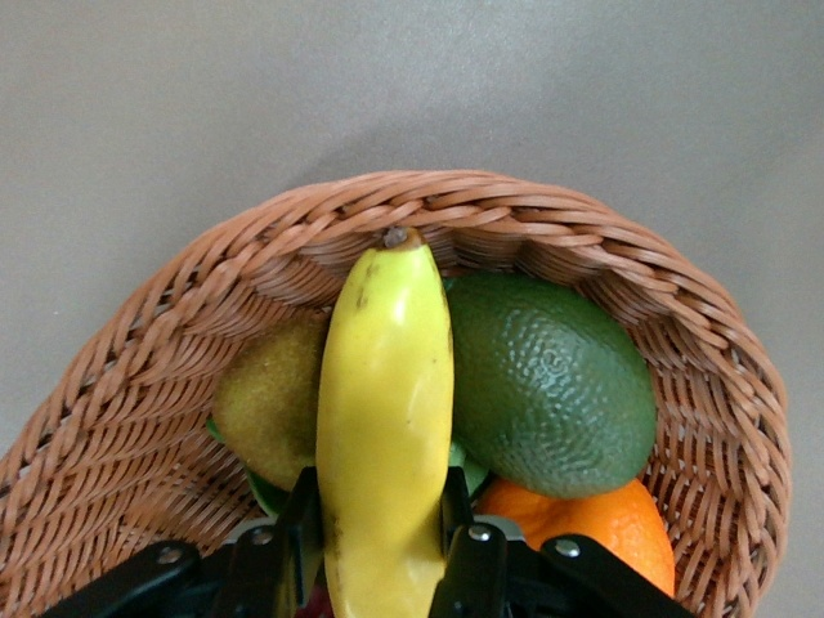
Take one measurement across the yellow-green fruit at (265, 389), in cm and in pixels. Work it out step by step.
True size ≈ 5.0 cm
Endpoints: (257, 475), (272, 327)
Size in the image = sqrt((272 - 257)^2 + (475 - 327)^2) = 149 px
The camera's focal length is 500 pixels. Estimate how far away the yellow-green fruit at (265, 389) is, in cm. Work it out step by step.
Distance = focal length * true size / size in the image = 500 * 5.0 / 149 = 16.8 cm
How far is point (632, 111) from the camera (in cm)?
19.3
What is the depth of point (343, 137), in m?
0.192
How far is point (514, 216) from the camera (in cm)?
13.3
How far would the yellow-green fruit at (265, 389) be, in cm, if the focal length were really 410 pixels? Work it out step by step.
Distance = focal length * true size / size in the image = 410 * 5.0 / 149 = 13.8 cm
